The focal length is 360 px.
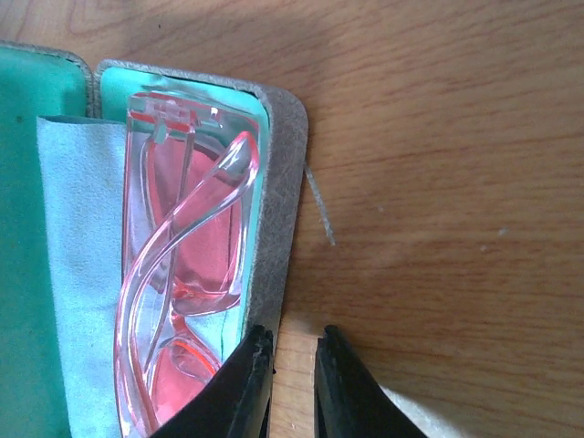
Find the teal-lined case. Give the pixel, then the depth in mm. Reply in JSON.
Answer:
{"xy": [278, 182], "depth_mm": 79}

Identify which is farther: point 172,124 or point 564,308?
point 172,124

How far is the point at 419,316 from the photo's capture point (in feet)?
0.261

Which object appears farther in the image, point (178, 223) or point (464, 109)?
point (178, 223)

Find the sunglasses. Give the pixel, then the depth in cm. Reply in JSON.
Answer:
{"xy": [196, 228], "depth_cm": 9.1}

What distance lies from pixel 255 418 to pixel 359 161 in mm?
56

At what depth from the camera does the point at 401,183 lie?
0.248ft

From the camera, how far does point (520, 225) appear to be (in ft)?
0.210

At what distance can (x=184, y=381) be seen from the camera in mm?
106

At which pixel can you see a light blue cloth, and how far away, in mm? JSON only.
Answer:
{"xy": [82, 274], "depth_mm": 108}

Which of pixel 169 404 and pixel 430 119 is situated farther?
pixel 169 404

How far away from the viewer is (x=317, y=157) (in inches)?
3.39

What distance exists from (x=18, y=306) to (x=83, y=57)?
9.6cm

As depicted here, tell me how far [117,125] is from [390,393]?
100 millimetres

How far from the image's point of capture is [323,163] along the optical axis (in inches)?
3.36

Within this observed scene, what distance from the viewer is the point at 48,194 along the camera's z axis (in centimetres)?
9.9

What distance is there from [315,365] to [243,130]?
0.209 feet

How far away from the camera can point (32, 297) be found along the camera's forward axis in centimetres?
11.1

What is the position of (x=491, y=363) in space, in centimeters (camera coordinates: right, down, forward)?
(4.1, 3.0, 7.2)

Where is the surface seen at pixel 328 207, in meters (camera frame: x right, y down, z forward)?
(0.009, -0.002, 0.087)
